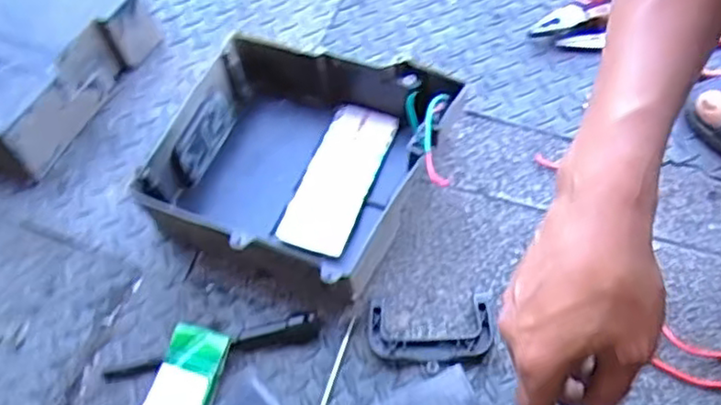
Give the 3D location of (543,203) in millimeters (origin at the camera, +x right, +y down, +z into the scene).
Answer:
(181, 1, 665)

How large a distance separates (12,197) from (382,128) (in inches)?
15.97

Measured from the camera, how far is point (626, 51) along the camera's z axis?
0.344 metres

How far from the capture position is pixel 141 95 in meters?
0.790

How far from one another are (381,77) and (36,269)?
15.67 inches

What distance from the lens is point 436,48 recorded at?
30.36 inches

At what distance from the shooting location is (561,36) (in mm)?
743

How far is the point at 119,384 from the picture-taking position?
610mm

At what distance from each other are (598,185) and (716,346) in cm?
34.3

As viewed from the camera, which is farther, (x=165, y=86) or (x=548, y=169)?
(x=165, y=86)

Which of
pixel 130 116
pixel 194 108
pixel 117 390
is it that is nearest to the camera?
pixel 117 390

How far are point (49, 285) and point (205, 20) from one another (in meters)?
0.376

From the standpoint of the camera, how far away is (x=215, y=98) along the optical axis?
2.298 ft

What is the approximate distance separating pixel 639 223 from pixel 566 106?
1.310 ft

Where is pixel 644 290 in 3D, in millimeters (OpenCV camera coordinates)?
(143, 45, 338)

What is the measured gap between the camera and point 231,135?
73.2 centimetres

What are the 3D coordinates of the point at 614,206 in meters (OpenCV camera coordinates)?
(0.125, 0.002, 0.331)

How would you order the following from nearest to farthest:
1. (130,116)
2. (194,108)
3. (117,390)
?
(117,390), (194,108), (130,116)

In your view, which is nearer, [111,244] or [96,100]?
[111,244]

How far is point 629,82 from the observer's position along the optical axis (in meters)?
0.336

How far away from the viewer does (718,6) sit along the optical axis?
34.3 cm

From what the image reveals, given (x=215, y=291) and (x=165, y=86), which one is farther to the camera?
(x=165, y=86)
